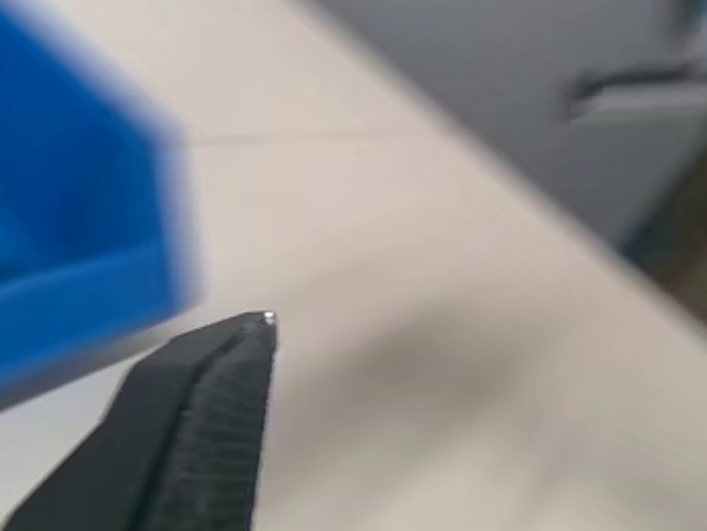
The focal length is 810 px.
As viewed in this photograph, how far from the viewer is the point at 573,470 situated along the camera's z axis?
15.13 inches

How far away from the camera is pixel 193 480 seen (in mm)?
72

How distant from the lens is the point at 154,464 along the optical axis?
0.222ft

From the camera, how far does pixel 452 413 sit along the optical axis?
0.38 m

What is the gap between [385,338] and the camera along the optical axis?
1.312 feet

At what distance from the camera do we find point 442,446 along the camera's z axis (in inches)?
14.05

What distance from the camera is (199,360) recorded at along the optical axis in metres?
0.08
